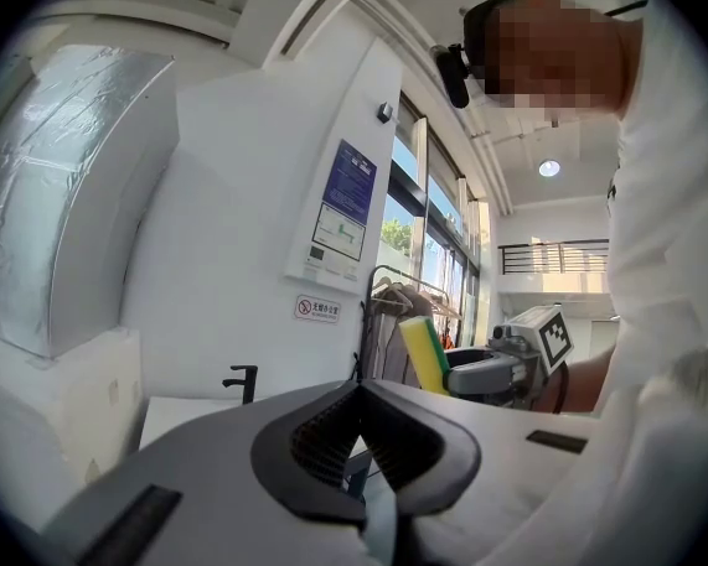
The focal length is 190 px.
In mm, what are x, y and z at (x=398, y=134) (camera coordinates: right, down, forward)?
(601, -2039, 2125)

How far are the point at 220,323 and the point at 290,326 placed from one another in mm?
304

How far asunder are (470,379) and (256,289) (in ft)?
2.551

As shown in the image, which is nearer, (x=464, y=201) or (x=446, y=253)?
(x=446, y=253)

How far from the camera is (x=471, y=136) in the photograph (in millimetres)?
2713

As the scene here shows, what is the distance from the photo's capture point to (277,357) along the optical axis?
77.5 centimetres

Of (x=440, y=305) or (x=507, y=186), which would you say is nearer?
(x=440, y=305)

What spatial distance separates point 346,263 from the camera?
98.0 centimetres

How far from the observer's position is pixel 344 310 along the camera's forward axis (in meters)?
1.011

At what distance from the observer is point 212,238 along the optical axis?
0.611 meters

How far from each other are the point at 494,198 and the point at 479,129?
6.999 ft

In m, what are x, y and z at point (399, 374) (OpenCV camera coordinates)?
(0.306, 0.617, 1.158)

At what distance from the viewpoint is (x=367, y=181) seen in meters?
1.085

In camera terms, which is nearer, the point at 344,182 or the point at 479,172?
the point at 344,182

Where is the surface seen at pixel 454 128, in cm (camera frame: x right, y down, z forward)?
(181.6, -284.3, 258.3)

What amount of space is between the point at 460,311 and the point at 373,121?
3.104 meters

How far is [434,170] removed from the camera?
2.801m

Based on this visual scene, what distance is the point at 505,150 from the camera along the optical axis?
3001mm

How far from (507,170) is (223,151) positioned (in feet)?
19.028

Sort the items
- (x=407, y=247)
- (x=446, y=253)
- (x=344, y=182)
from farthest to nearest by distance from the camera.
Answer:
(x=446, y=253), (x=407, y=247), (x=344, y=182)

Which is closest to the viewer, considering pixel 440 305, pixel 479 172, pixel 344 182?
pixel 344 182

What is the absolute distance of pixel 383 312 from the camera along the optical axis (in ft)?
3.923

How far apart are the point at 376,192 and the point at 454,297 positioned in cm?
241.4
